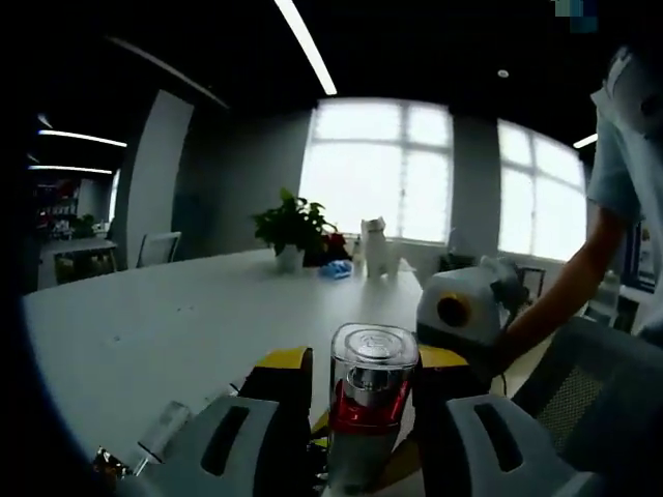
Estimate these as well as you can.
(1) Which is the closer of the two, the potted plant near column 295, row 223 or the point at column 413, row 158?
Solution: potted plant near column 295, row 223
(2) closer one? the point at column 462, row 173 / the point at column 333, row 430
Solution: point at column 333, row 430
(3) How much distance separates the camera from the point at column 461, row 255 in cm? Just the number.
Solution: 215
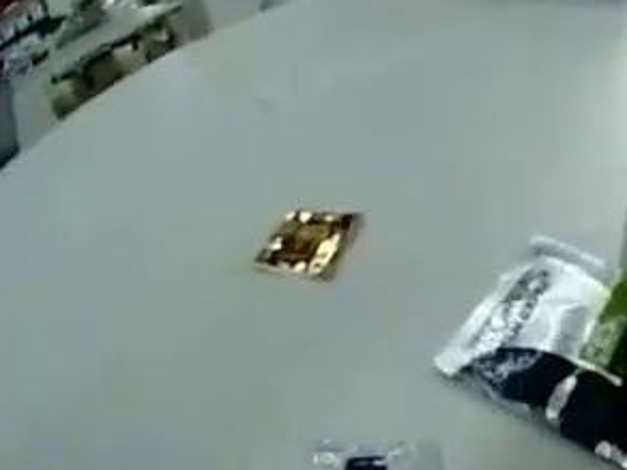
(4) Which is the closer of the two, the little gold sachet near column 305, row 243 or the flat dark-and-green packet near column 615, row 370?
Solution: flat dark-and-green packet
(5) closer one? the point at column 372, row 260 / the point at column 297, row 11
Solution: point at column 372, row 260
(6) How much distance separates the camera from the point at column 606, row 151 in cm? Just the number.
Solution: 32
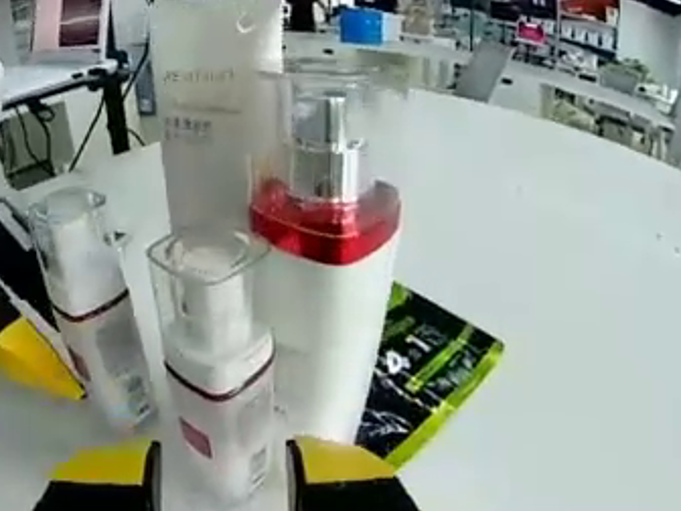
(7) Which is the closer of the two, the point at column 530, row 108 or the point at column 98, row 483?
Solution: point at column 98, row 483
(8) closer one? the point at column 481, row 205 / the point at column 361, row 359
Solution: point at column 361, row 359
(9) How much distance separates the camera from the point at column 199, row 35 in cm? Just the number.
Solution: 12
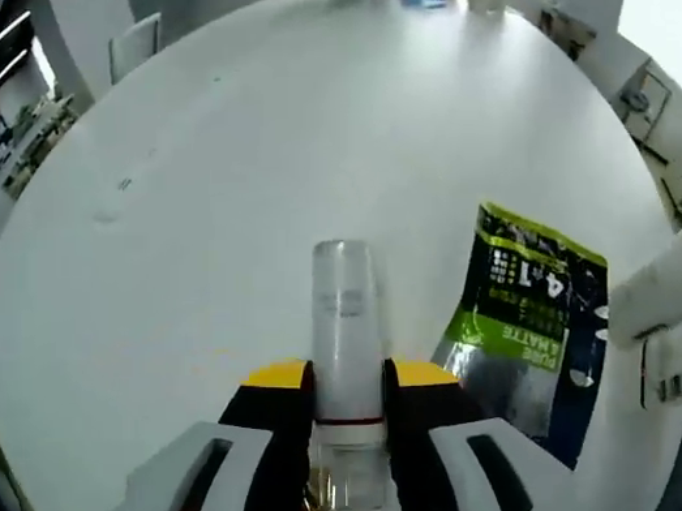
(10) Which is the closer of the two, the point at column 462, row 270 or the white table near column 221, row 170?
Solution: point at column 462, row 270
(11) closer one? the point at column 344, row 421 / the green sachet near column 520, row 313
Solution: point at column 344, row 421
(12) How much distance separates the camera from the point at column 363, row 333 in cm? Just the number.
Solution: 11
